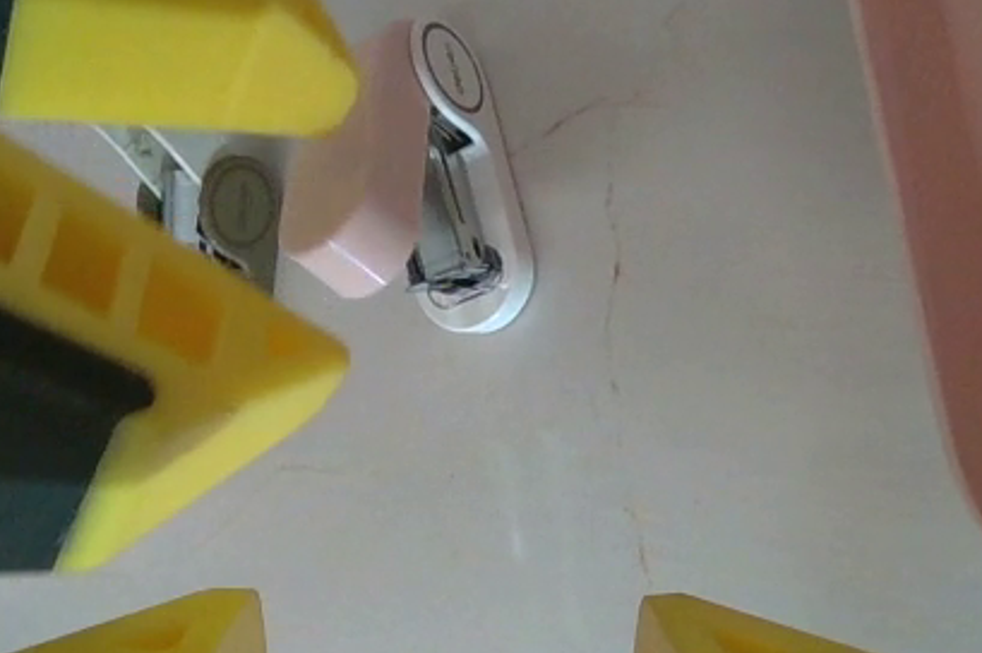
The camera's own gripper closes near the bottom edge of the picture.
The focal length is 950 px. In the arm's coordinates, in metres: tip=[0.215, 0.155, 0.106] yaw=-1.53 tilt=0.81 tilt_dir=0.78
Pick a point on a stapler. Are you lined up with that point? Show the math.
Stapler: pixel (464, 200)
Going straight down, the gripper lands at: (751, 524)
Gap right in the picture ~ -0.055 m
Gap up in the picture ~ 0.064 m
Picture right, in the arm's axes = (cos(yaw), sin(yaw)) = (cos(-1.53), sin(-1.53)) = (0.041, -0.999)
Picture up, in the arm's axes = (-sin(yaw), cos(yaw)) = (0.999, 0.041)
Move = gap right * picture right + gap up * picture up = -0.055 * (0.041, -0.999) + 0.064 * (0.999, 0.041) = (0.062, 0.058) m
Goal = tip + move = (0.215, 0.155) + (0.062, 0.058) = (0.277, 0.213) m
Distance to move = sqrt(0.062**2 + 0.058**2) = 0.085 m
Lined up (within 0.02 m)? 0.085 >= 0.02, so no
